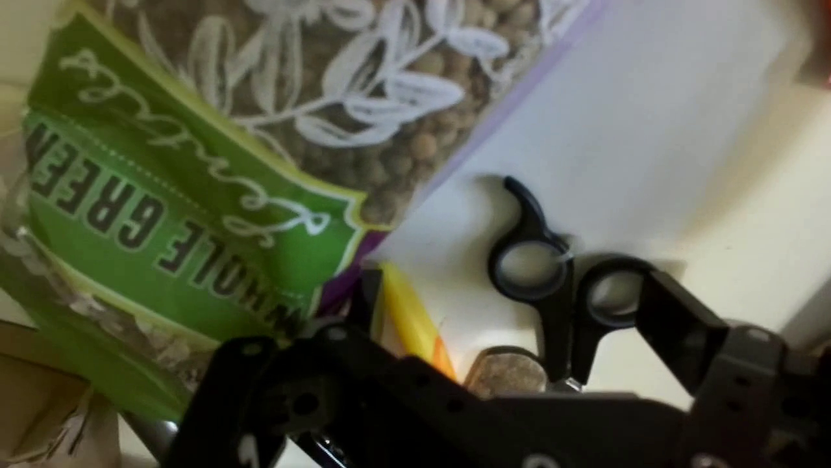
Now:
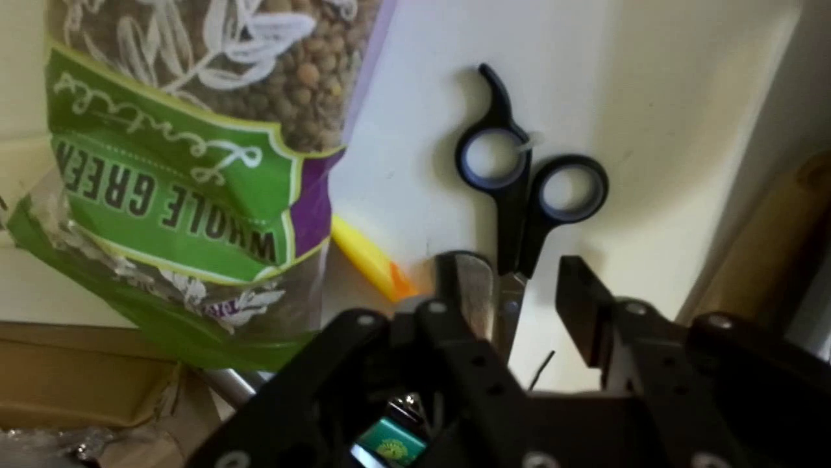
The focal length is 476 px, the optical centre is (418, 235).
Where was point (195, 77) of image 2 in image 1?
[289, 120]
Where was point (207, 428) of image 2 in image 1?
[102, 465]
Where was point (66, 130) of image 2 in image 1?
[54, 112]
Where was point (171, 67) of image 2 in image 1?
[259, 98]
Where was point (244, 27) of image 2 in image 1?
[381, 82]
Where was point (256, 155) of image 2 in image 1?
[322, 221]
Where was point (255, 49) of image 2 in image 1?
[382, 109]
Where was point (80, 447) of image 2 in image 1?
out of view
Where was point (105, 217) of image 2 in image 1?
[80, 240]
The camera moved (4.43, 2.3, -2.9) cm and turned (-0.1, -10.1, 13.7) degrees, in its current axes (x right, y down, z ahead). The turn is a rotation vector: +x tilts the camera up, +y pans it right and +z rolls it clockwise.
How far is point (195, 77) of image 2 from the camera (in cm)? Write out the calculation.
In image 1: (289, 120)
Lens distortion: small
Corrected for the turn = (289, 120) rotated by (0.1, 10.1, -13.7) degrees = (352, 146)
Shift in x = 352 - 195 = 157 px
Pixels from centre = 352 - 418 = -66 px
Depth = (focal length * move right - pixels from centre * move ahead) / shift = (476 * 4.43 - (-66) * (-2.9)) / 157 = (2108.68 - 191.4) / 157 = 1917.28 / 157 = 12.2 cm
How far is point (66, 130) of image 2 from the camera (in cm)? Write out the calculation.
In image 1: (54, 112)
Lens distortion: small
Corrected for the turn = (54, 112) rotated by (0.1, 10.1, -13.7) degrees = (156, 195)
Shift in x = 156 - 66 = 90 px
Pixels from centre = 156 - 418 = -262 px
Depth = (focal length * move right - pixels from centre * move ahead) / shift = (476 * 4.43 - (-262) * (-2.9)) / 90 = (2108.68 - 759.8) / 90 = 1348.88 / 90 = 15.0 cm
